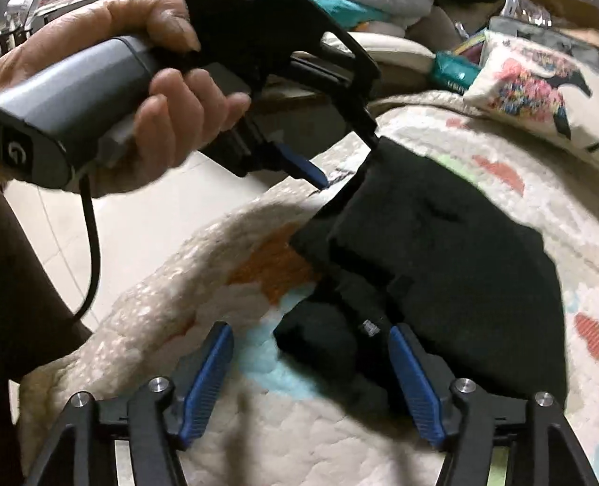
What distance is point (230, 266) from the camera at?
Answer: Around 20.6 cm.
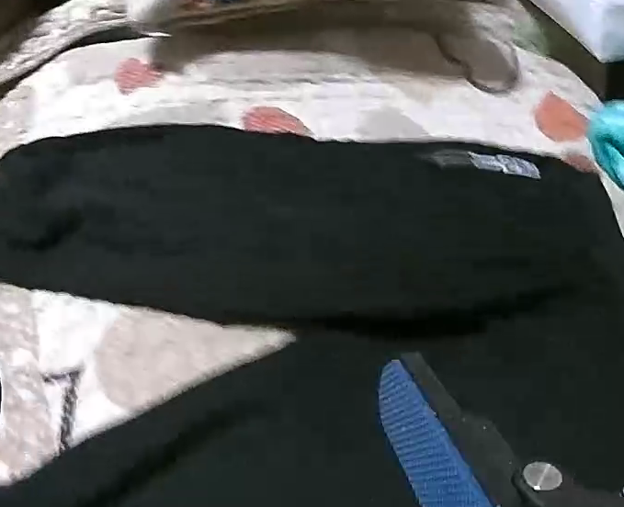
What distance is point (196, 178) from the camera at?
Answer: Around 38.6 cm.
